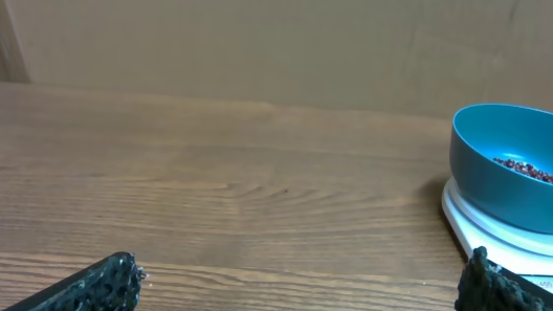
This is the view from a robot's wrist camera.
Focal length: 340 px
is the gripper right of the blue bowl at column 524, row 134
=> No
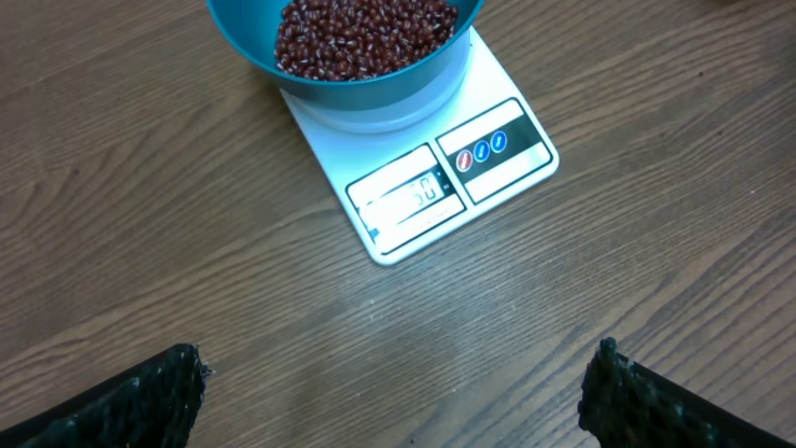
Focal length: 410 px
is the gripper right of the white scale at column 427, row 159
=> No
